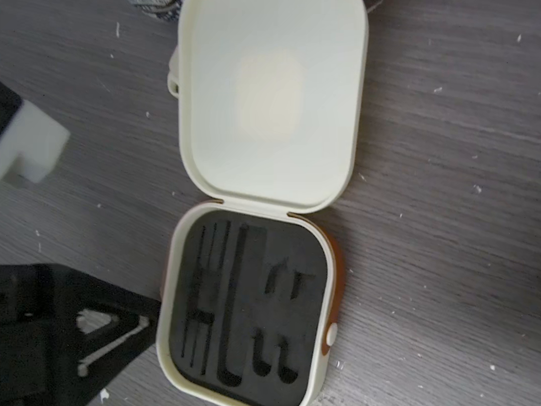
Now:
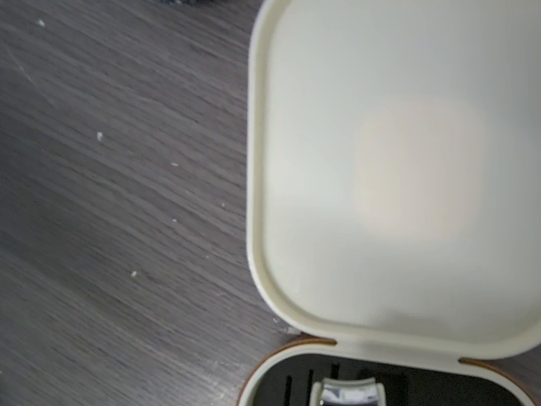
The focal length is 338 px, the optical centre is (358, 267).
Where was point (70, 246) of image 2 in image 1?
[138, 185]
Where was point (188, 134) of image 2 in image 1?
hidden
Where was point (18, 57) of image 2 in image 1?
[102, 80]
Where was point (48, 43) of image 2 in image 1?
[116, 66]
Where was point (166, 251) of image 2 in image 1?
hidden
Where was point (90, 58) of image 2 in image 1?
[138, 68]
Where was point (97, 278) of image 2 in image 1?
[154, 202]
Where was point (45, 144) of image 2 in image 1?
[120, 127]
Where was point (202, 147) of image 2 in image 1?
hidden
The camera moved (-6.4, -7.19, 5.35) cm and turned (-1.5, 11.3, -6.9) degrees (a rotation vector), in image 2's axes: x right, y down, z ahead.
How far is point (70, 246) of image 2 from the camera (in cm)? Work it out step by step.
Same point in image 1: (138, 185)
Lens distortion: small, but non-square pixels can throw off triangulation
Depth by eye ≈ 14.8 cm
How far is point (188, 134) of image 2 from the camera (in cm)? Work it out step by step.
Same point in image 1: hidden, so can't triangulate
Depth by eye ≈ 14.2 cm
